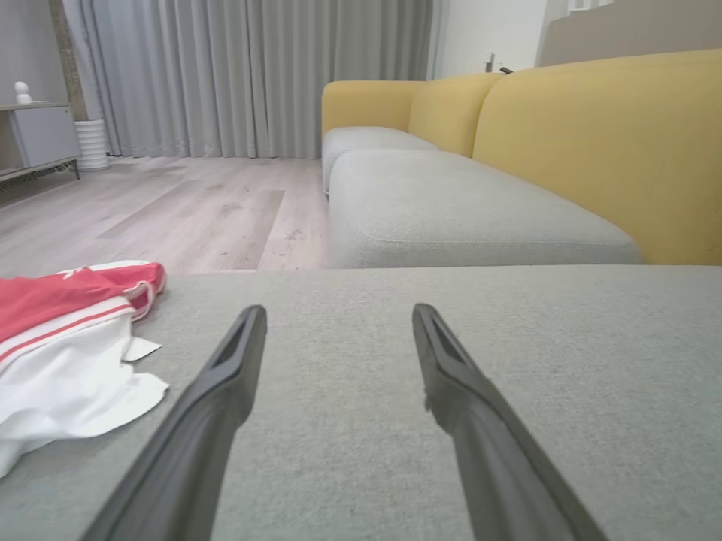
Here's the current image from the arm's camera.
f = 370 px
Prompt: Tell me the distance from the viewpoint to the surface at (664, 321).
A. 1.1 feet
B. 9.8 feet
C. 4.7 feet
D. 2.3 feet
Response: A

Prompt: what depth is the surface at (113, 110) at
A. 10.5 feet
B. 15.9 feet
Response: A

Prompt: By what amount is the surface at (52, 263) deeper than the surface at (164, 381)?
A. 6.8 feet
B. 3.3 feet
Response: B

